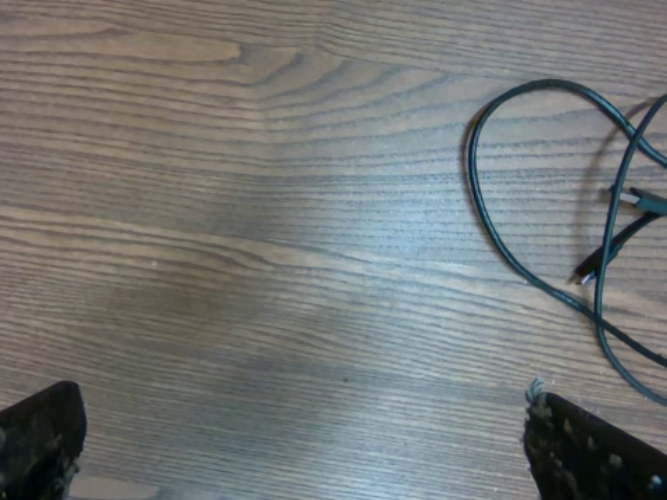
What distance is the surface at x=36, y=446 from the camera at?
Answer:
approx. 7.6 centimetres
What depth does the camera see the surface at x=224, y=50 at?
Answer:
approx. 28.3 centimetres
From the surface at x=224, y=50, how far is the surface at x=641, y=159?
Answer:
approx. 27.2 centimetres
Checking: how far is the surface at x=36, y=446 from the surface at x=348, y=427?
Answer:
approx. 22.8 centimetres
I need to know: is the surface at x=641, y=159 over 50 centimetres from the camera?
Answer:
nope
How far are the surface at x=471, y=375 and the surface at x=456, y=147 from each other?
Answer:
approx. 14.3 centimetres
40 centimetres — is the surface at x=153, y=402 closer than that to the camera?
Answer:
yep
Determine whether the surface at x=456, y=147 is located at a distance greater than 64 centimetres from the camera.
Answer:
nope
